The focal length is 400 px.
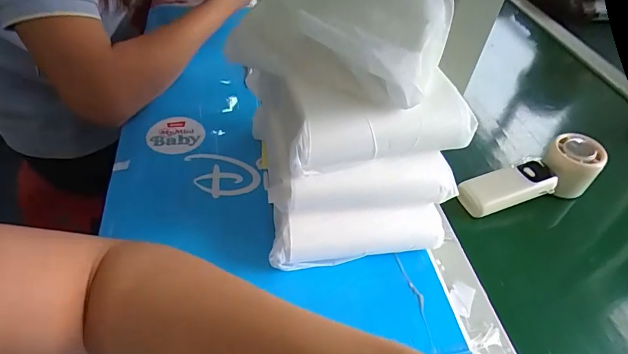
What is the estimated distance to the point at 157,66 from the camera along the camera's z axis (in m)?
0.55

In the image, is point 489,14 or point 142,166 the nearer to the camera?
point 489,14

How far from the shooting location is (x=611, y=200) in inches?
28.11

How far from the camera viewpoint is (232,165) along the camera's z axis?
430 mm

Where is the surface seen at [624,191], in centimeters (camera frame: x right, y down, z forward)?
(53.8, 2.5, 69.9)

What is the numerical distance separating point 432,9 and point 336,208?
0.551 feet

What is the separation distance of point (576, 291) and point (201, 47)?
76.1 centimetres

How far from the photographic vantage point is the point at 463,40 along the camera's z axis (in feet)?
1.11

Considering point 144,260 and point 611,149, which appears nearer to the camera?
point 144,260

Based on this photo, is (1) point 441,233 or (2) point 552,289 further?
(2) point 552,289

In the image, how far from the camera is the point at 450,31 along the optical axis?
32.1 cm

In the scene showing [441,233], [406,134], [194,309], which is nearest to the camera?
[194,309]

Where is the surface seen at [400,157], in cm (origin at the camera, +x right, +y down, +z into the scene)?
(6.8, -1.5, 31.8)

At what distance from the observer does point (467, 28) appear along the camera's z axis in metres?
0.33

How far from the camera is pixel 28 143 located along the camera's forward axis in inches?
25.71

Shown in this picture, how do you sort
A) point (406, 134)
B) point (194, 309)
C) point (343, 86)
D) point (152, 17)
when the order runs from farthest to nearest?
point (152, 17)
point (406, 134)
point (343, 86)
point (194, 309)

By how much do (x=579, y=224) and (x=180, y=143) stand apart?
70.3 centimetres

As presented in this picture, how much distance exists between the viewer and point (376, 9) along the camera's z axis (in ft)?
1.15

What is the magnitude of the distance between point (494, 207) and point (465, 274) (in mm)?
99

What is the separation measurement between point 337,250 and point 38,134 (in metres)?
0.56

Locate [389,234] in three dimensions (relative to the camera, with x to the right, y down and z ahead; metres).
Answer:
(0.065, 0.049, 0.347)

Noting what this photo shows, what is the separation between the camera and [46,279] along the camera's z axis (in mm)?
219

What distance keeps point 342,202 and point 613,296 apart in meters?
0.72
